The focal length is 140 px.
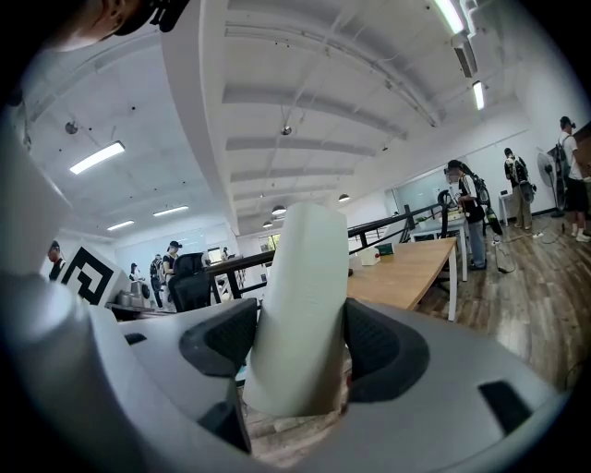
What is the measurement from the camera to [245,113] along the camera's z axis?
7.428 ft

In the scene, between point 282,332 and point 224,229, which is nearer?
point 282,332

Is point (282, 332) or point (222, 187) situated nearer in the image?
point (282, 332)

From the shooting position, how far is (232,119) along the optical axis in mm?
2326

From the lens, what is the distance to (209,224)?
5375mm

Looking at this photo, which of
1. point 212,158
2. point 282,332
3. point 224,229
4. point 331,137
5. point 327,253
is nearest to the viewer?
point 282,332

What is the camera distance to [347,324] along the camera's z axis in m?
0.085

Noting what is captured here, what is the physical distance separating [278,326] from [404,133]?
6010mm

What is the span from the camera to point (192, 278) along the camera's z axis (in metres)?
1.010

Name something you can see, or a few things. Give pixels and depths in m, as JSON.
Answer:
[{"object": "light wooden table", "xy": [406, 269], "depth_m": 0.629}]

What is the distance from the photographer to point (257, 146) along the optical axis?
10.767ft

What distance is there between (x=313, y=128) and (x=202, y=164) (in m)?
3.136

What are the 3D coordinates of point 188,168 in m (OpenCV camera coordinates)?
(-3.235, -1.908, 3.282)

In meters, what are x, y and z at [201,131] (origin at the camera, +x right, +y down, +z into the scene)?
(-0.873, -0.918, 0.945)

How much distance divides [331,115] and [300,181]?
339.3cm

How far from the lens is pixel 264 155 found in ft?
12.740

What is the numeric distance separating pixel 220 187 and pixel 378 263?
2438 mm

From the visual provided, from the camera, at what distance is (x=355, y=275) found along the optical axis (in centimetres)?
80.3
